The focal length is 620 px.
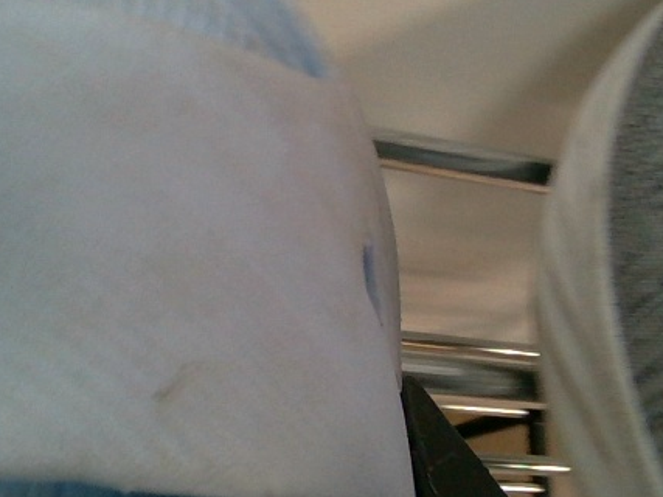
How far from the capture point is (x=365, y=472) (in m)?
0.070

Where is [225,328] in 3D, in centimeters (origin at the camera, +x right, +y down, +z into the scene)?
(-1.1, 0.8, 6.3)

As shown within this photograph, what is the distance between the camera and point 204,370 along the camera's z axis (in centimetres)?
6.0

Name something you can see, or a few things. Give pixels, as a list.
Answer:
- slide (101,235)
- chrome bars (466,162)

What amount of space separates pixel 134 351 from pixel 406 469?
35 millimetres

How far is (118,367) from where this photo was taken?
0.059 metres

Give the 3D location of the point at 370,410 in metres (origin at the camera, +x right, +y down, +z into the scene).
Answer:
(0.005, 0.019, 0.072)

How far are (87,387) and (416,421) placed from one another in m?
0.042

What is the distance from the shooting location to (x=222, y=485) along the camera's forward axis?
0.058 metres

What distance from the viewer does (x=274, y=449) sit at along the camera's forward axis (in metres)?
0.061

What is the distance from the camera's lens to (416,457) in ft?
0.243

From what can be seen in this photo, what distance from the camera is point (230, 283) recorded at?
0.065 metres

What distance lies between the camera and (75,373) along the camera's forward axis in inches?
2.29
